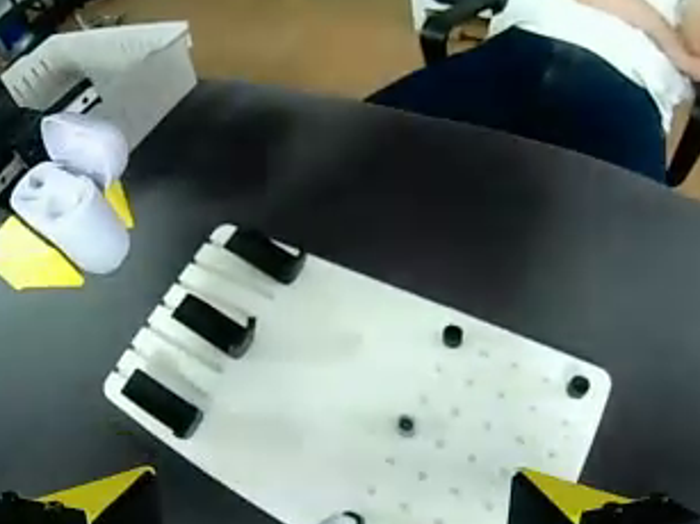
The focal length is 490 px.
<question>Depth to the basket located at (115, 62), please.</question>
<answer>22.6 inches</answer>
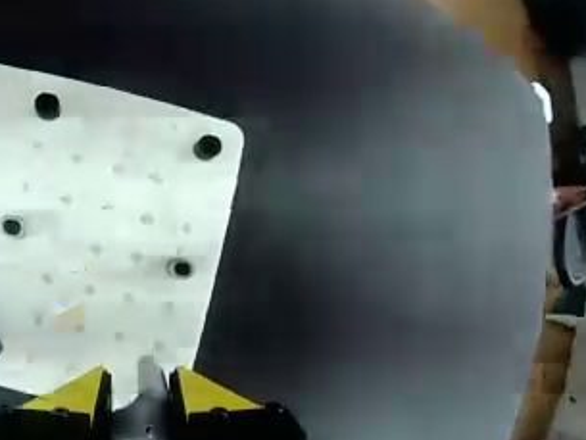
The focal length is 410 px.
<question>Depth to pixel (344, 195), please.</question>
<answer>9.7 inches</answer>
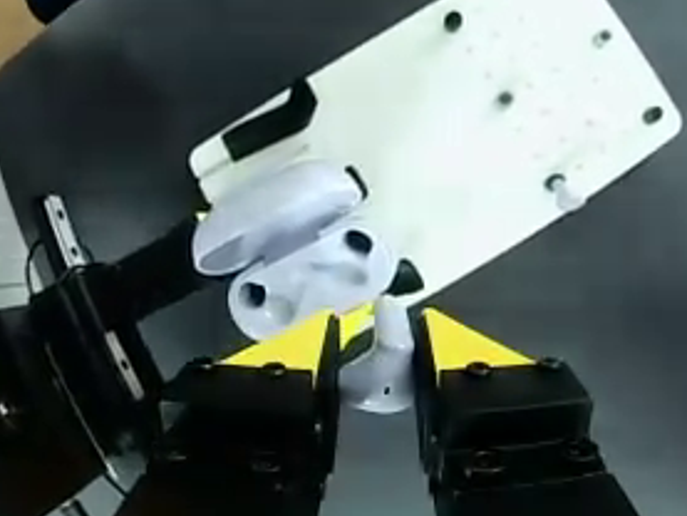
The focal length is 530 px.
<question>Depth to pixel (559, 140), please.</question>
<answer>11.8 inches</answer>
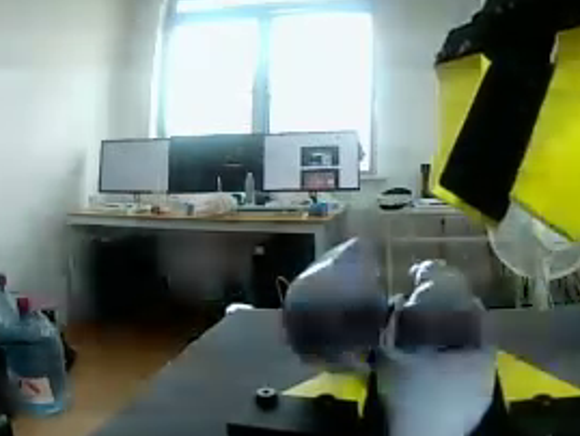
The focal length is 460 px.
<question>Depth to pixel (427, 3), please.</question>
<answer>100.9 inches</answer>
